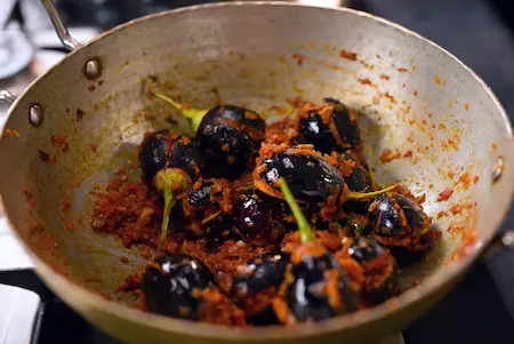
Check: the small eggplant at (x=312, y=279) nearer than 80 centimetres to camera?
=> yes
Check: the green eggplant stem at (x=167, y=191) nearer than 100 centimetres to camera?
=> yes
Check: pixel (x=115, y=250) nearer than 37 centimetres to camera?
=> no
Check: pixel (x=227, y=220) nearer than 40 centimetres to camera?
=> no
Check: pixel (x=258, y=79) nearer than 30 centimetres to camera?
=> no
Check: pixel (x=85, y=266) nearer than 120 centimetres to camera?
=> yes
